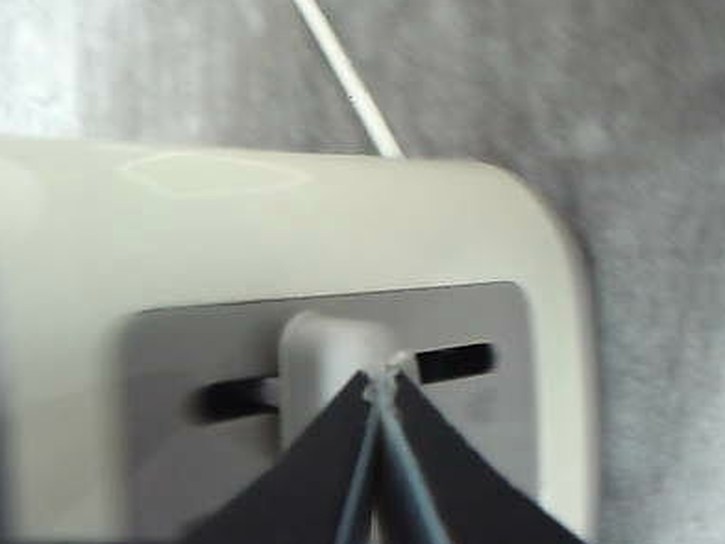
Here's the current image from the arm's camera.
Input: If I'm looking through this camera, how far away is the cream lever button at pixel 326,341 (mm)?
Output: 154mm
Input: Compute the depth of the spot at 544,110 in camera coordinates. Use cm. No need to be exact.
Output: 26cm
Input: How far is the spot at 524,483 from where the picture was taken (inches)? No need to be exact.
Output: 8in
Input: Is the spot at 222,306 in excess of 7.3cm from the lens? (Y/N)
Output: Y
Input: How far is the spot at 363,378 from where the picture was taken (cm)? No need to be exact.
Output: 13cm
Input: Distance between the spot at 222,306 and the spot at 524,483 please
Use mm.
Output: 98mm
